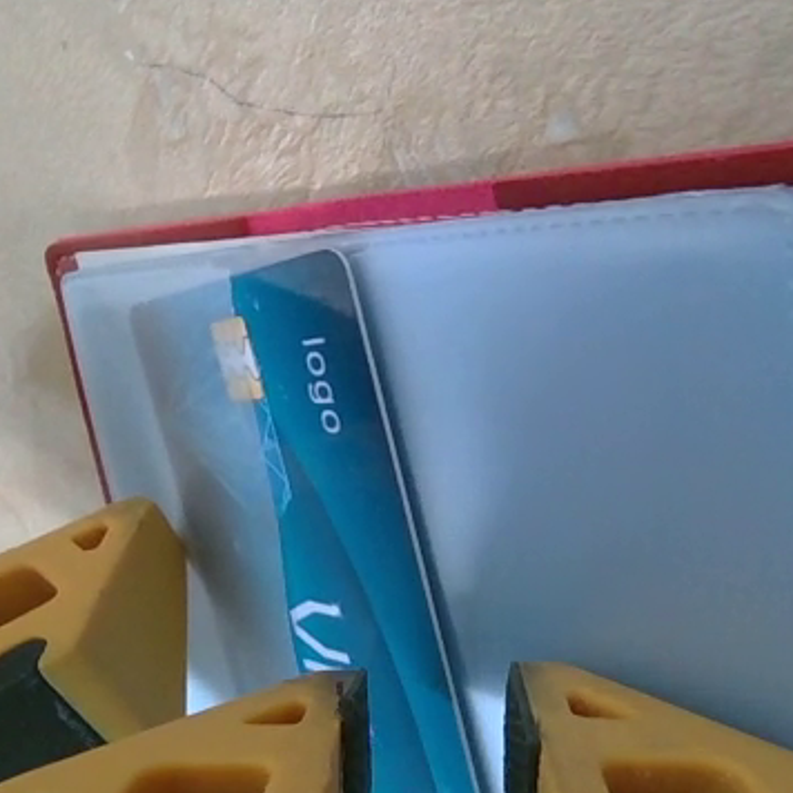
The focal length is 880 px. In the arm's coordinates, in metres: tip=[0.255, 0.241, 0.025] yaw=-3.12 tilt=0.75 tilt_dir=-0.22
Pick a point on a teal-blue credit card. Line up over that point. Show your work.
Teal-blue credit card: pixel (361, 506)
Spot straight below the gripper: (497, 665)
Offset right in the image ~ -0.019 m
Offset up in the image ~ 0.014 m
Image right, in the arm's axes = (cos(yaw), sin(yaw)) = (cos(-3.12), sin(-3.12)) = (-1.000, -0.022)
Image up, in the arm's axes = (-sin(yaw), cos(yaw)) = (0.022, -1.000)
Move = offset right * image right + offset up * image up = -0.019 * (-1.000, -0.022) + 0.014 * (0.022, -1.000) = (0.019, -0.014) m
Target = tip + move = (0.255, 0.241) + (0.019, -0.014) = (0.274, 0.227) m
Length of the move = sqrt(0.019**2 + (-0.014)**2) = 0.024 m
Lined up before moving (within 0.02 m)? 0.024 >= 0.02, so no
